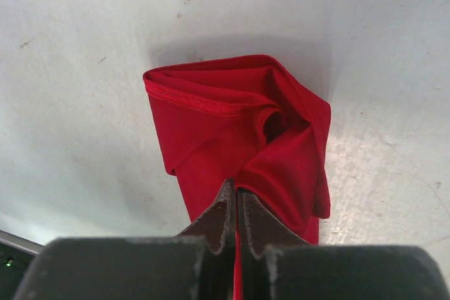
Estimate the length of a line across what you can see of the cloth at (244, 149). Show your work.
True span ~ 10.0 cm
Opposite edges: (160, 148), (324, 150)
Span in the image = sqrt((324 - 160)**2 + (150 - 148)**2) = 164 px
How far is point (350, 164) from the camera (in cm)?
15.6
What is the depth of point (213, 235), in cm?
7.8
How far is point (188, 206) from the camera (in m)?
0.195
